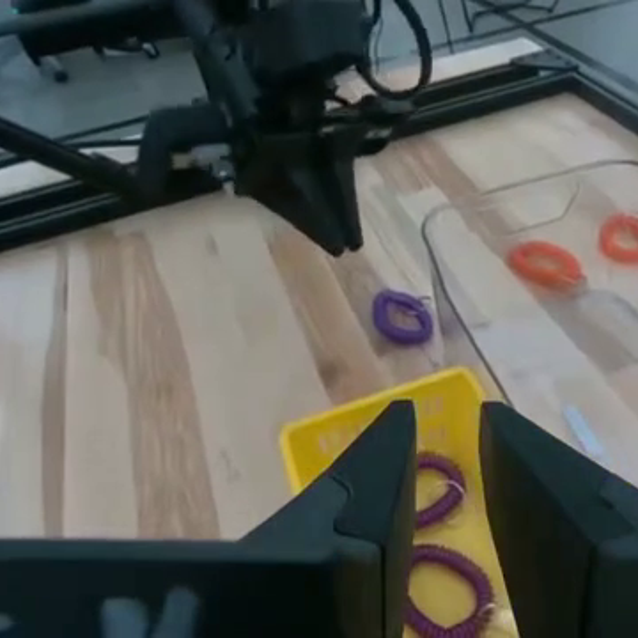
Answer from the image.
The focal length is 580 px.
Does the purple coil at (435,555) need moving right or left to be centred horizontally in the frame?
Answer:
left
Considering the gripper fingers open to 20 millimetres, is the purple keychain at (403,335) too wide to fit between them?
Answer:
yes
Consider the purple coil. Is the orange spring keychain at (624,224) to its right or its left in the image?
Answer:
right
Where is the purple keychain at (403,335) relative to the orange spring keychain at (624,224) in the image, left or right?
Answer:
left
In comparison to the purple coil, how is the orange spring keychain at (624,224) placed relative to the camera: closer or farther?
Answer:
farther
